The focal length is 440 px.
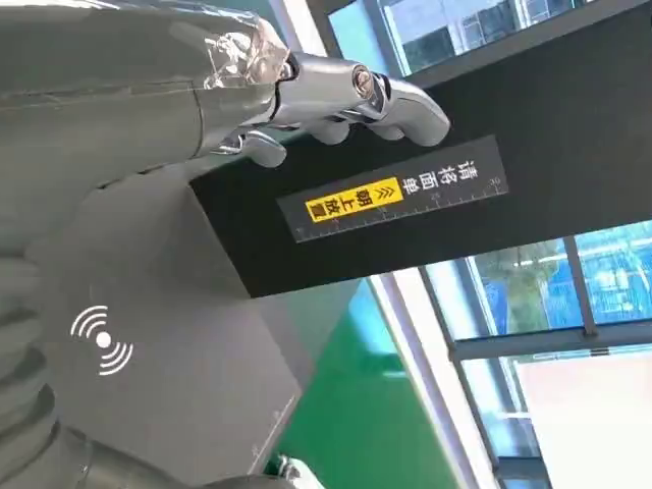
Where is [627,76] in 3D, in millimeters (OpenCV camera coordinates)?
(194, -108, 272)

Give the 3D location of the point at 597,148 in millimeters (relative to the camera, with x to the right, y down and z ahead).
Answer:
(190, -67, 297)

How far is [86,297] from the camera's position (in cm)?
33.3

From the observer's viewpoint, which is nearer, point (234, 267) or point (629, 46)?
point (629, 46)

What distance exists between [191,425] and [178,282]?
13.0cm

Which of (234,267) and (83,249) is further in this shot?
(234,267)

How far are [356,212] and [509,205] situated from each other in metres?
0.13

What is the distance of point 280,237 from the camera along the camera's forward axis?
0.44 metres

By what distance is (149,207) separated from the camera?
15.84 inches

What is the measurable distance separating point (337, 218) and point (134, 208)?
18.0 cm

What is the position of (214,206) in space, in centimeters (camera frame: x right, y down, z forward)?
(-11.4, -3.9, 45.3)

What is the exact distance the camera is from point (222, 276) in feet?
1.54

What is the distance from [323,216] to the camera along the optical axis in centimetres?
41.0

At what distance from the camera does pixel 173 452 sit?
37.2 cm

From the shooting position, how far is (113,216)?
36.8 centimetres

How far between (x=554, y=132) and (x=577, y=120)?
16 millimetres

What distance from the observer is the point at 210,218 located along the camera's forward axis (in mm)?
463

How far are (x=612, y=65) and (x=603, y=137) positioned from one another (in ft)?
0.15

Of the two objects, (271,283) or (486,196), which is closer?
(486,196)

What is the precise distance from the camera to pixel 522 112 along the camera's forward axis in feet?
1.00

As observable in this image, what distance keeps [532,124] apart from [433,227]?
11.4 centimetres
